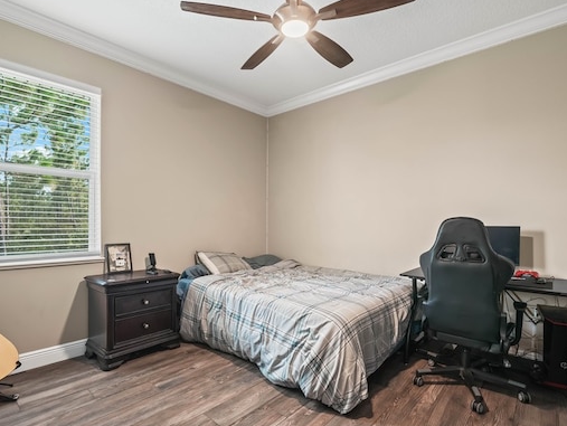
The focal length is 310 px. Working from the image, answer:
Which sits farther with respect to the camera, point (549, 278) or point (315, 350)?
point (549, 278)

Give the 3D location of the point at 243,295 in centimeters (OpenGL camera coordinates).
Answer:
(-35, -70, -259)

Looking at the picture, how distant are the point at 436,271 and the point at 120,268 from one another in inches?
106

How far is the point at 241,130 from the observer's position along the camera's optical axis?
4.24 m

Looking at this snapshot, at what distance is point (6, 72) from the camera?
7.68 ft

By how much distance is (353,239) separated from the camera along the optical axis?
3718mm

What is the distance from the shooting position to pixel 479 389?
2.15 metres

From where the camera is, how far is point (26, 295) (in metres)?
2.37

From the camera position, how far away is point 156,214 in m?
3.25

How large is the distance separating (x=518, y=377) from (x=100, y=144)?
13.0ft

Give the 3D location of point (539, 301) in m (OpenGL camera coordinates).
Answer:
(2.11, -0.73, -2.68)

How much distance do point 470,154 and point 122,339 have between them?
3.47 meters

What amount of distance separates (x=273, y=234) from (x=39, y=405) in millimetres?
3130

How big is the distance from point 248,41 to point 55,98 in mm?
1756

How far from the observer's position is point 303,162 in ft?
13.8

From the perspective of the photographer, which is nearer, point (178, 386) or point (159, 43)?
point (178, 386)

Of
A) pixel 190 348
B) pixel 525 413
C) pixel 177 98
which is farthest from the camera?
pixel 177 98

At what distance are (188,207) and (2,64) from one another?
1953mm

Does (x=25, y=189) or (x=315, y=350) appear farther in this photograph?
(x=25, y=189)

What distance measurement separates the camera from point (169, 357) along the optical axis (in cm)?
265

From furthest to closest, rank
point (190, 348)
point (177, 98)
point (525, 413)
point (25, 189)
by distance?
point (177, 98) → point (190, 348) → point (25, 189) → point (525, 413)

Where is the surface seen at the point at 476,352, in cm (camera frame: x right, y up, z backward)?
(156, -114, -260)

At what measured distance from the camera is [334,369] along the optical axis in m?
1.89
